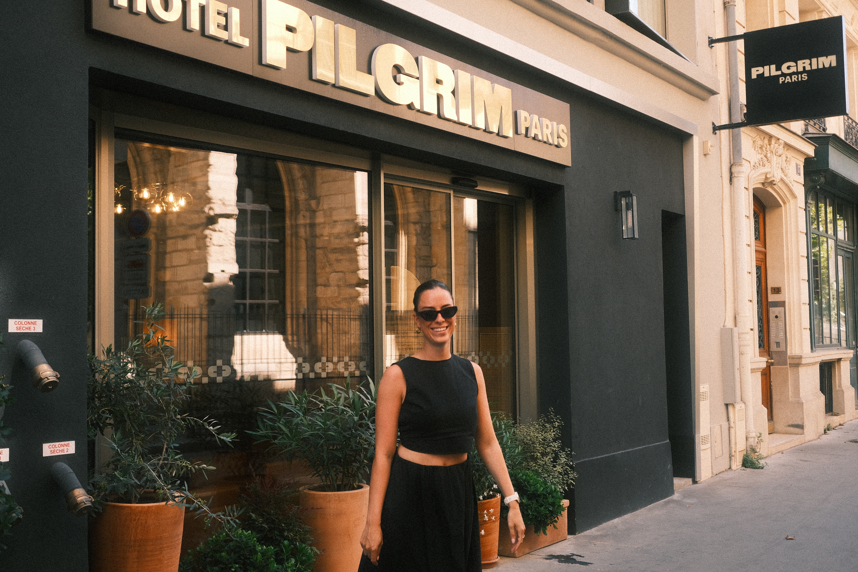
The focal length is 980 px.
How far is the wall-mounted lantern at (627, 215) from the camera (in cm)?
799.1
